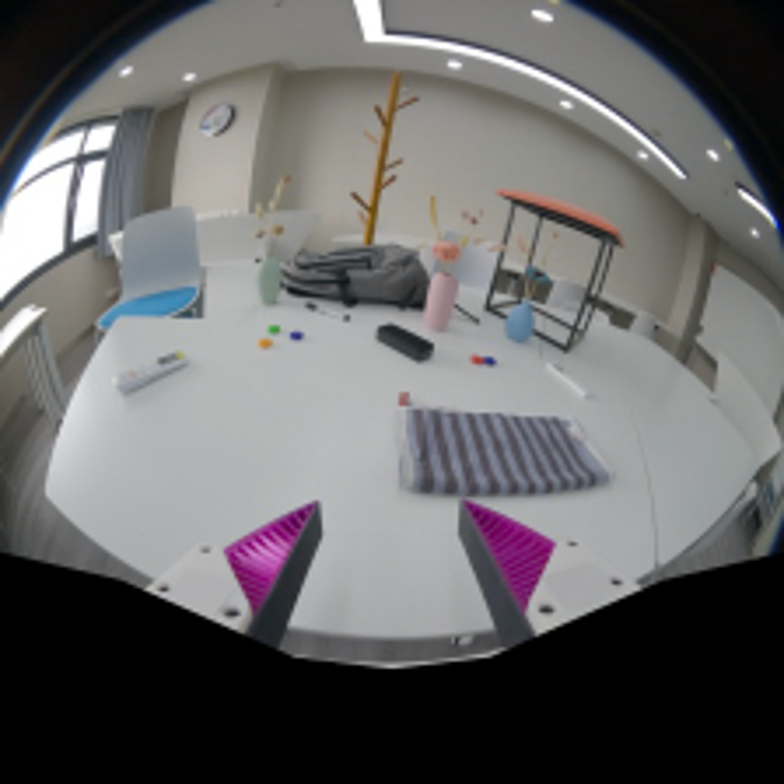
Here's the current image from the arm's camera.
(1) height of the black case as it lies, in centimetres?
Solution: Its top is 3 centimeters up.
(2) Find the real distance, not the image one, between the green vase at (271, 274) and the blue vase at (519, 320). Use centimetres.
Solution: It comes to 71 centimeters.
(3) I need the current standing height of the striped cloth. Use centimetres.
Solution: Its top is 2 centimeters up.
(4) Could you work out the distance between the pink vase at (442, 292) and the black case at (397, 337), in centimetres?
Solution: That's roughly 20 centimeters.
